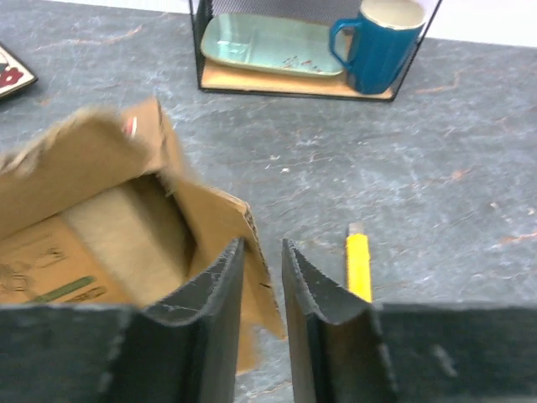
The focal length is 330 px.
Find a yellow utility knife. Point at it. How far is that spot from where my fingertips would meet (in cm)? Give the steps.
Where the fingertips would meet: at (262, 248), depth ≈ 14.9 cm
Yellow utility knife: at (357, 248), depth ≈ 35.3 cm
Forward = object depth − fingertip depth = 35.3 − 14.9 = 20.4 cm
Right of the fingertips ≈ 9.9 cm
Down from the fingertips ≈ 2.9 cm
Straight-line distance = √(forward² + right² + down²) = √(20.4² + 9.9² + 2.9²) = 22.9 cm
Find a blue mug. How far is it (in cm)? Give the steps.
Location: (388, 25)
Edges: (340, 19), (407, 58)
Size in the image = √((407 − 340)² + (58 − 19)²) = 78 px
Real size ≈ 10.0 cm
Depth = focal length × real size / size in the image = 330 × 10.0 / 78 = 42.3 cm
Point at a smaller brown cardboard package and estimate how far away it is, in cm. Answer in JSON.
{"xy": [111, 220], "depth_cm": 15.6}
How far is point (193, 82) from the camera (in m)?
0.499
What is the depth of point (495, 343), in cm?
3.2
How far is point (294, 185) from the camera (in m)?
0.406
